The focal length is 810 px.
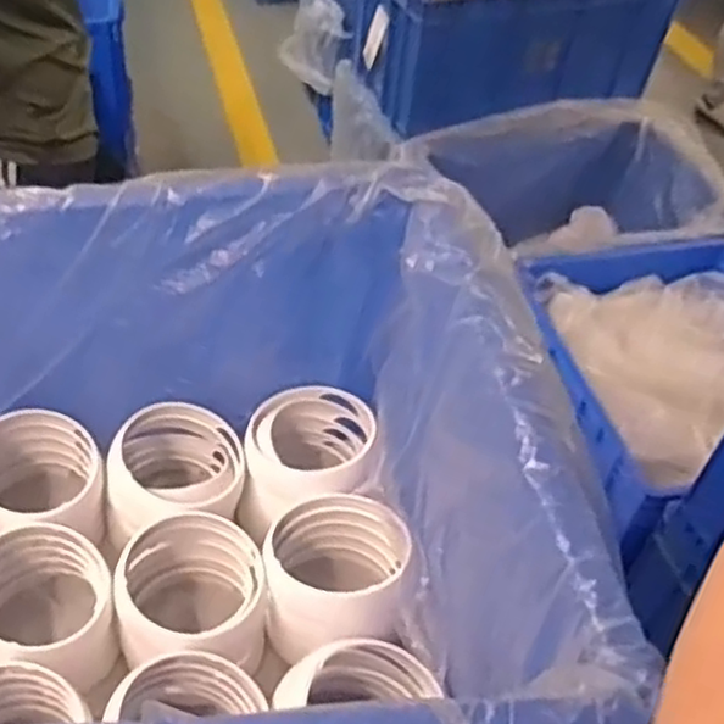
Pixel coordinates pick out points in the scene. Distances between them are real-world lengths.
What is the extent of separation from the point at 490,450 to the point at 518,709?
17.2cm

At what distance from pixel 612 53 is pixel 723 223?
43.1 centimetres

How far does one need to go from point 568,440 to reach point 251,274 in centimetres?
27.7

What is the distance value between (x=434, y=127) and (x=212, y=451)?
1.26 metres

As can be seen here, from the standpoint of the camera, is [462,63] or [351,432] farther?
[462,63]

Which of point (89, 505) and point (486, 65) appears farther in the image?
point (486, 65)

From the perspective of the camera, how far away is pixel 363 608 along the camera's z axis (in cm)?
57.5

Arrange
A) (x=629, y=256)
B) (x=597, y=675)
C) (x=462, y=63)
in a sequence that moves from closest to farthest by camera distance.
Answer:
(x=597, y=675)
(x=629, y=256)
(x=462, y=63)

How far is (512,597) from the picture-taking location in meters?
0.46

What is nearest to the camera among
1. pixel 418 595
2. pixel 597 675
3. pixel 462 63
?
pixel 597 675

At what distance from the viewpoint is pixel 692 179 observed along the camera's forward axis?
1.84 m

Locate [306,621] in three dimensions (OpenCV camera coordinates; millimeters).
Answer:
(-40, 191, 582)

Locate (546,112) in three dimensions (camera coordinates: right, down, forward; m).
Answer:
(0.358, -0.497, 1.896)

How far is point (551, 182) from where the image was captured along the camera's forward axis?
1991mm

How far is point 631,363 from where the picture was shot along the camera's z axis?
1468 millimetres

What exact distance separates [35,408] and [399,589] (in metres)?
0.34

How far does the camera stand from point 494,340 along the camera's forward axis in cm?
50.3

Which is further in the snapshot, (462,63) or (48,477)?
(462,63)

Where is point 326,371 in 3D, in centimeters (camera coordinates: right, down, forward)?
(-3.4, 1.1, 72.7)

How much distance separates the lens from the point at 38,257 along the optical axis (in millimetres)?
577

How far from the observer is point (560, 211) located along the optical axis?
2038mm

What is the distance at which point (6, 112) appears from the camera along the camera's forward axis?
1.12 meters

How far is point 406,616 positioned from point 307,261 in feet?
0.90
